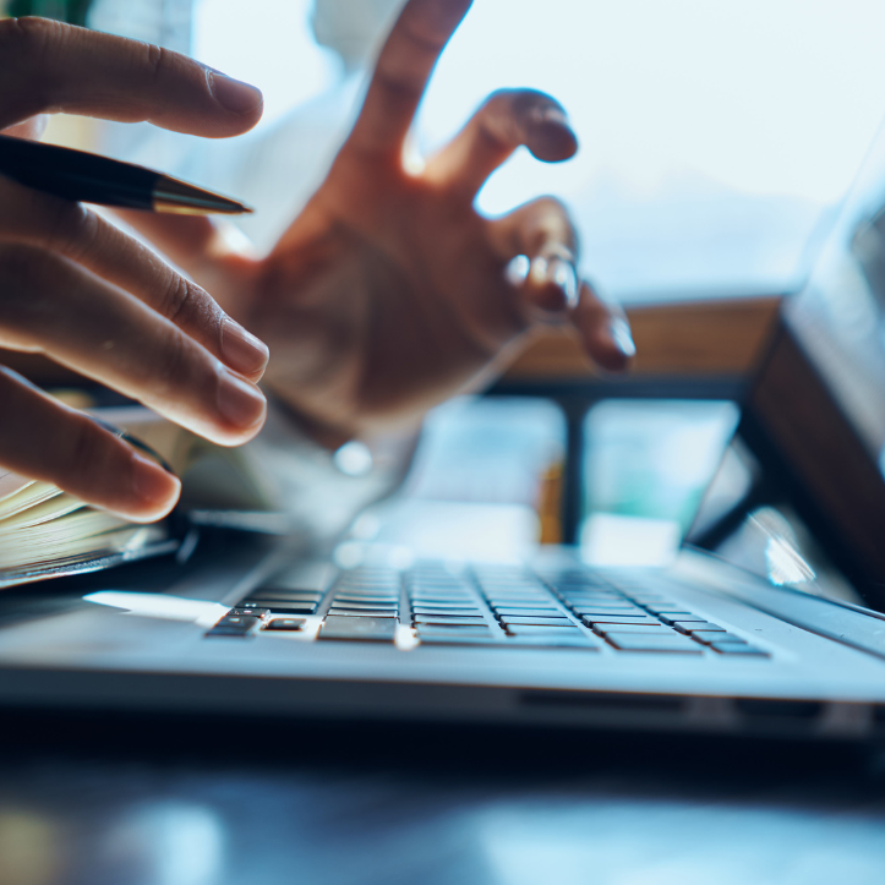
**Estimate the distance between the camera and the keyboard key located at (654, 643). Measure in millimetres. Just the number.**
200

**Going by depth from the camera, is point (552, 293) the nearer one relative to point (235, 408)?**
no

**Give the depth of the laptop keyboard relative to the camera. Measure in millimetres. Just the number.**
227

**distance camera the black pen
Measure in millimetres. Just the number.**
204

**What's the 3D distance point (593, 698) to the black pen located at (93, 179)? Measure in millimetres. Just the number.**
132

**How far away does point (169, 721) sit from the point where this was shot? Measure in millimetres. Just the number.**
186

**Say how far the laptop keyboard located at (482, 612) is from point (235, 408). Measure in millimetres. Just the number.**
72

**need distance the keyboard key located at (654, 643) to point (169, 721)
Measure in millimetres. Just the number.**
93

